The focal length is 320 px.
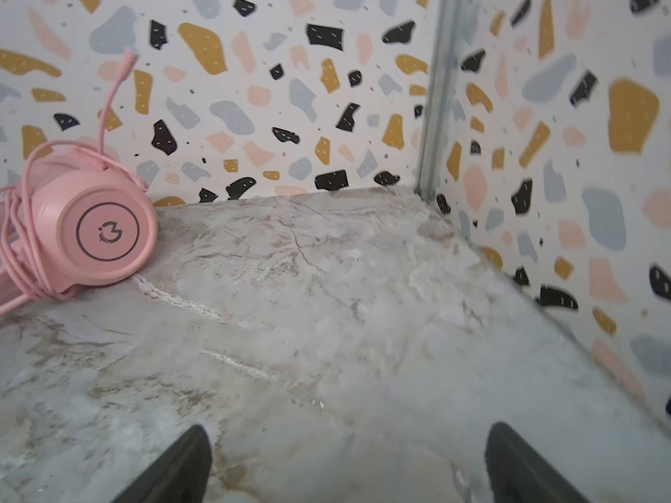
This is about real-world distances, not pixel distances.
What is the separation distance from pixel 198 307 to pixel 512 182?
384 mm

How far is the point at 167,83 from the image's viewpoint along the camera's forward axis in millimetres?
435

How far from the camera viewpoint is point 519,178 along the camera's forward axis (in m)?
0.384

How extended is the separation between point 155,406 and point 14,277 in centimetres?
15.6

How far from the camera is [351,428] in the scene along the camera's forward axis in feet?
0.672

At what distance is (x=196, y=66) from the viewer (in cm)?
43.3

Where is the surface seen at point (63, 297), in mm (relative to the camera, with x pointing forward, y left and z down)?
(289, 238, 38)

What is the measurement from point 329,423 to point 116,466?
0.125 metres

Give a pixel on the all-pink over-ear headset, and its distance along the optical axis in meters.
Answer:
[107,230], 0.302 meters

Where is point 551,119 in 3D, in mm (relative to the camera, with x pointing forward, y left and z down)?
(336, -233, -133)

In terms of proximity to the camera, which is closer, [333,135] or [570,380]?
[570,380]

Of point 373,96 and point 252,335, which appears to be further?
point 373,96

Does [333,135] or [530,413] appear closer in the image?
[530,413]

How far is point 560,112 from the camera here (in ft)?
1.065

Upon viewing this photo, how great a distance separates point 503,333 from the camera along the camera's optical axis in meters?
0.270

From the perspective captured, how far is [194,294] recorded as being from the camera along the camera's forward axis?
313 mm

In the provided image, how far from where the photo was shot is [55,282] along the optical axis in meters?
0.280

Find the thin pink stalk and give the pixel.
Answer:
(118, 85)

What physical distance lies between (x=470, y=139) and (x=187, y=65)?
40.0 centimetres
